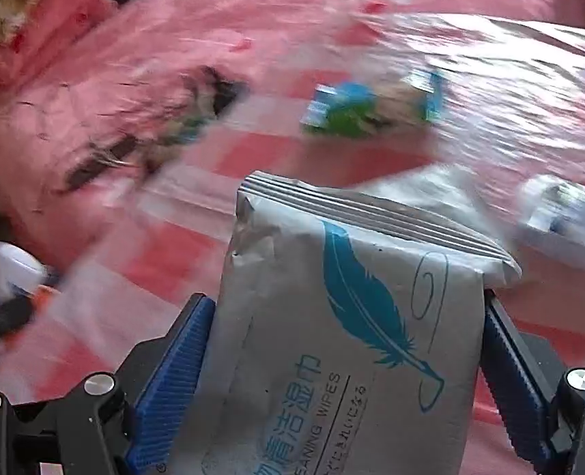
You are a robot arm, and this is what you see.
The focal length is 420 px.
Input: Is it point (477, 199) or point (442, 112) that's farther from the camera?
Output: point (442, 112)
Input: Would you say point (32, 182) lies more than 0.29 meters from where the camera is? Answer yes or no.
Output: yes
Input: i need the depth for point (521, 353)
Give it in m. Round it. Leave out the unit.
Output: 0.08
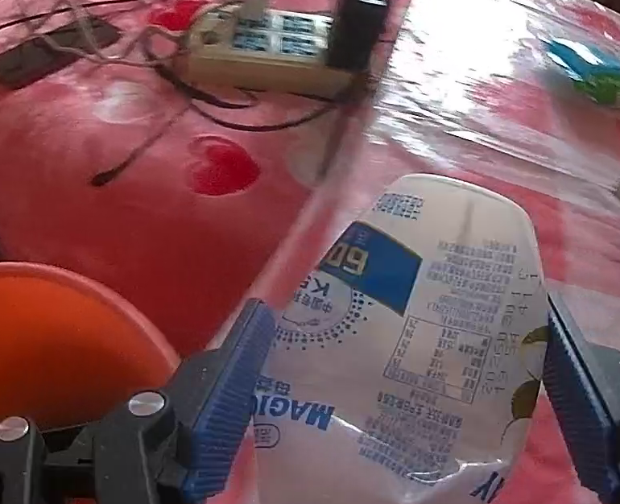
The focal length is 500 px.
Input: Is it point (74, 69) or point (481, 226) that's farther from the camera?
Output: point (74, 69)
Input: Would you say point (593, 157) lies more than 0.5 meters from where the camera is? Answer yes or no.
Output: no
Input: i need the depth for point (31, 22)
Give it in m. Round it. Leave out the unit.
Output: 0.42
